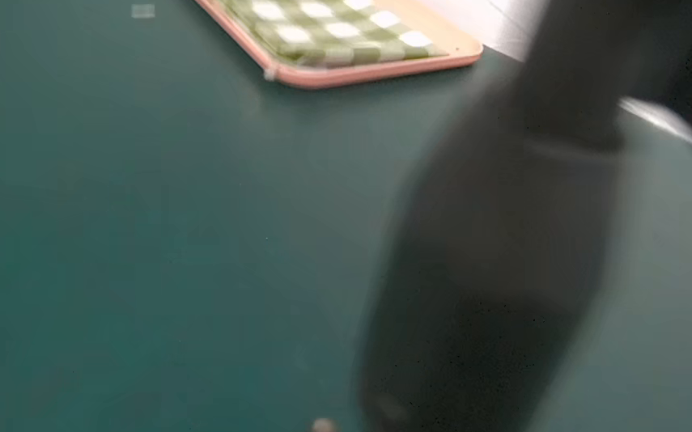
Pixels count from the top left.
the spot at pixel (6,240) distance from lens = 25.5 cm
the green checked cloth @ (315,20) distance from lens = 48.9 cm
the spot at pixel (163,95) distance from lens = 37.5 cm
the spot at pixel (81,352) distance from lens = 22.1 cm
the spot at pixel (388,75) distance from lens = 45.2 cm
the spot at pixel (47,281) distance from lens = 24.3 cm
